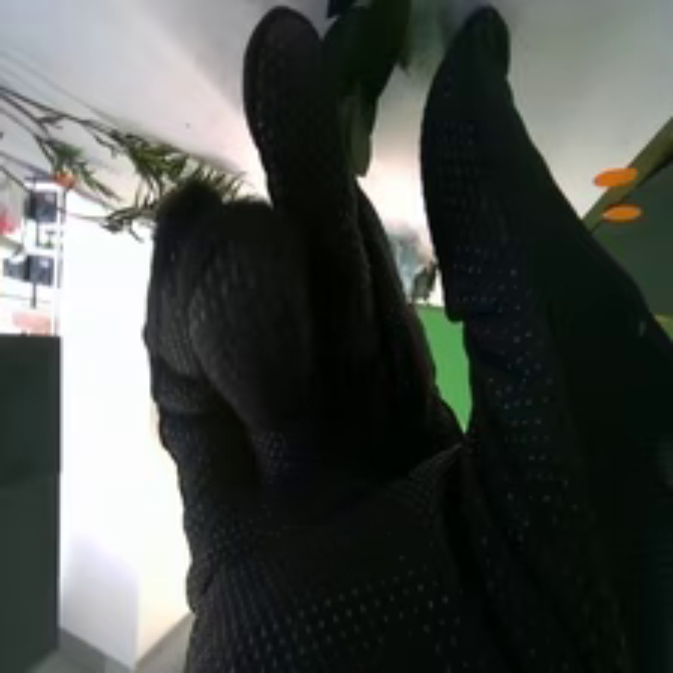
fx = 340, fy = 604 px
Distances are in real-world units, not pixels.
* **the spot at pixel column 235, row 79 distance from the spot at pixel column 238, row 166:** 0.05 m
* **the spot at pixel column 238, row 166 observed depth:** 0.16 m
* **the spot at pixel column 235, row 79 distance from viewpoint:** 0.11 m
